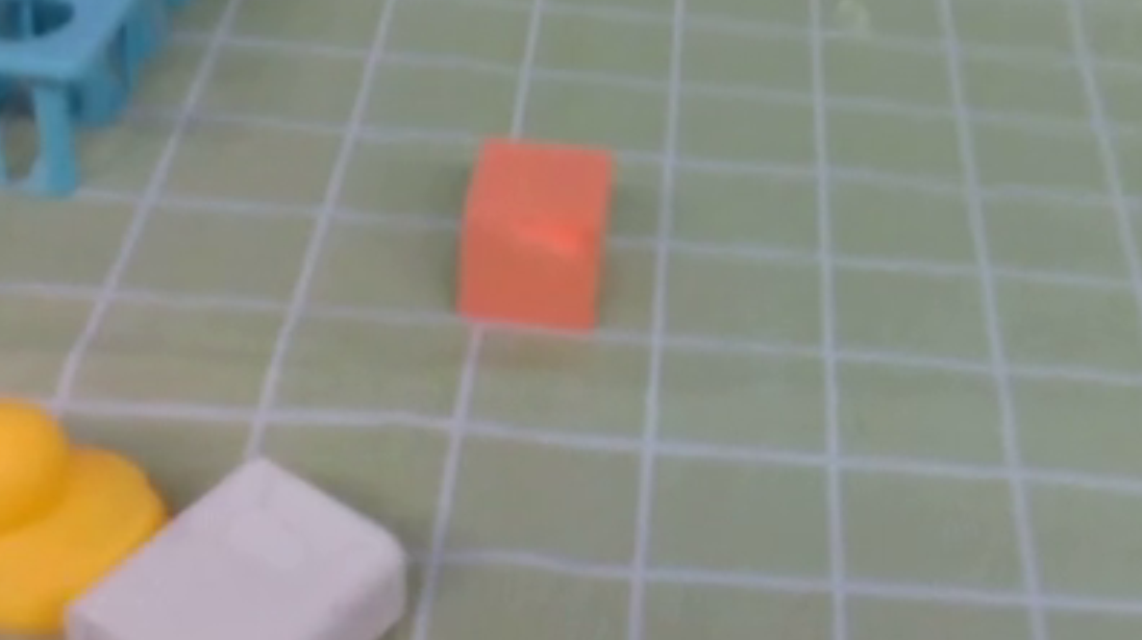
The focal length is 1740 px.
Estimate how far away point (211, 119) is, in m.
0.54
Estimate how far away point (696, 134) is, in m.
0.57
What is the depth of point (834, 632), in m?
0.42
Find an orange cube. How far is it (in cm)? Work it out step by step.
Pixel: (534, 232)
Endpoints: (524, 324), (543, 146)
Size in the image = √((543 − 524)² + (324 − 146)²) = 179 px
Actual size ≈ 5.0 cm
Distance from the camera = focal length × actual size / size in the image = 1740 × 5.0 / 179 = 48.6 cm
